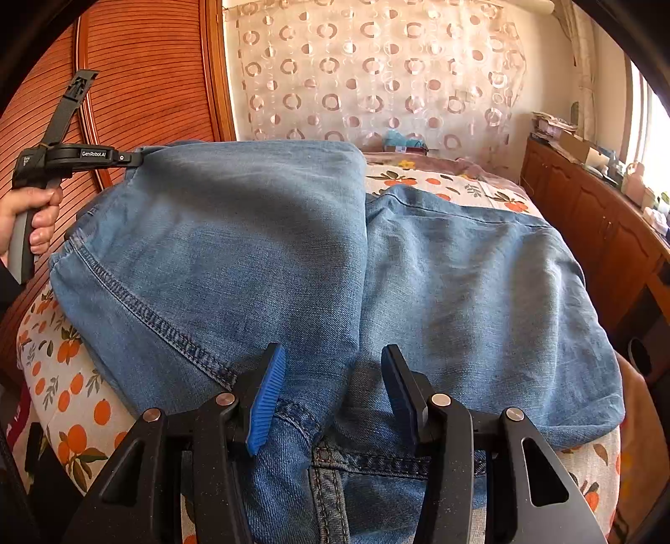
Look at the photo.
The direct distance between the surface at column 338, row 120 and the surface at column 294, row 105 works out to 1.2 feet.
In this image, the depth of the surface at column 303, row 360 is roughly 0.4 feet.
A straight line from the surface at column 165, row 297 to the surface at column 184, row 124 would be 3.8 feet long.
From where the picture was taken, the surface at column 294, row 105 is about 5.6 feet away.
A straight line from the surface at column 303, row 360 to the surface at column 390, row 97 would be 6.7 feet long.
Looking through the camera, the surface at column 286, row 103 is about 5.6 feet away.
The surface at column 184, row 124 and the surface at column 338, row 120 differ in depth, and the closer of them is the surface at column 184, row 124.
